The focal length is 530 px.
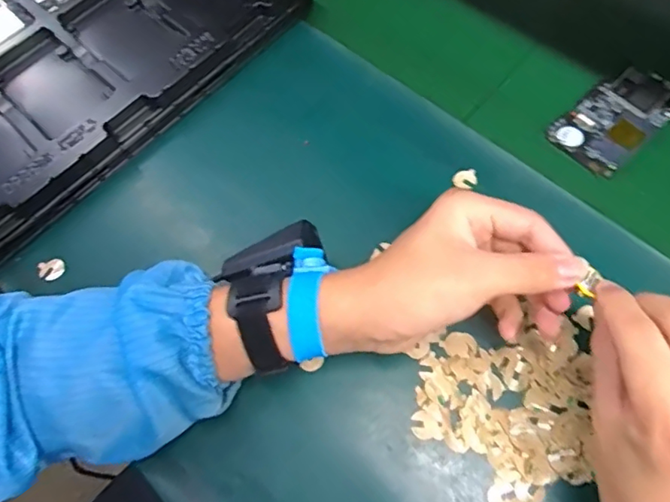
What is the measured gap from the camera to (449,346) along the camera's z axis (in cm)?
39.0

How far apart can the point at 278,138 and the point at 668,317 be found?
32.0cm

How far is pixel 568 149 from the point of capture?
44.7 cm

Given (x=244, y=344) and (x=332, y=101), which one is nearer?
(x=244, y=344)

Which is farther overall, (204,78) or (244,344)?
(204,78)

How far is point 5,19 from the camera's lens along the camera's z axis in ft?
1.69

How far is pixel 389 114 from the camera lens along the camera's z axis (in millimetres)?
449

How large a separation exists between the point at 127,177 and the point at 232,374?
225 millimetres

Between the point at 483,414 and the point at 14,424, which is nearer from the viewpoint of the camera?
the point at 14,424

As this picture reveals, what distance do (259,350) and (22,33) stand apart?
1.353ft

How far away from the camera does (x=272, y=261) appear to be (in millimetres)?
373

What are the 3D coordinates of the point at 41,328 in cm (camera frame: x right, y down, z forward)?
(-18.0, 4.4, 34.5)

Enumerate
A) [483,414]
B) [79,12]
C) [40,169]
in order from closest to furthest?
1. [483,414]
2. [40,169]
3. [79,12]

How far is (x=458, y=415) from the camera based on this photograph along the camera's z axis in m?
0.37

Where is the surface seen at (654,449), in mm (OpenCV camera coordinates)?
(139, 84, 243)

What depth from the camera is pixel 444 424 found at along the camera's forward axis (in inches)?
14.71

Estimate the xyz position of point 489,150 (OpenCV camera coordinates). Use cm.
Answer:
(12.8, -8.4, 42.7)

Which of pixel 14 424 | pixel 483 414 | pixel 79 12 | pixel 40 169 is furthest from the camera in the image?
pixel 79 12

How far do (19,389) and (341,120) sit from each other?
0.30 metres

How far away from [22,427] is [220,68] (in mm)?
318

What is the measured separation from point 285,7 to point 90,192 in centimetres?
24.8

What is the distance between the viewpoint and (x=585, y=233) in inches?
16.06

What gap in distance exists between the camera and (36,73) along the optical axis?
0.50 m
